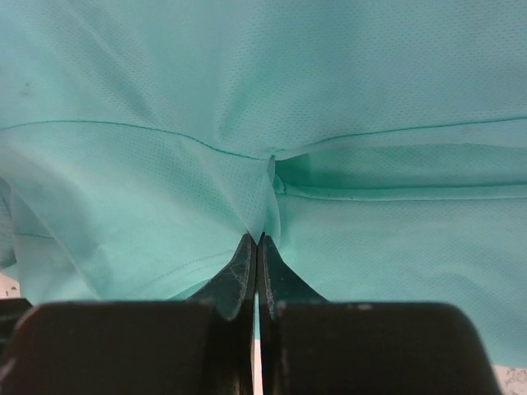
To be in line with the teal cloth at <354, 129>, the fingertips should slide 4.2 cm to the right.
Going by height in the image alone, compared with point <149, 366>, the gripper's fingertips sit higher.
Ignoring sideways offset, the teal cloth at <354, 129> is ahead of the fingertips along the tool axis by 3.2 cm.
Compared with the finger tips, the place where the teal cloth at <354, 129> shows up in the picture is higher.
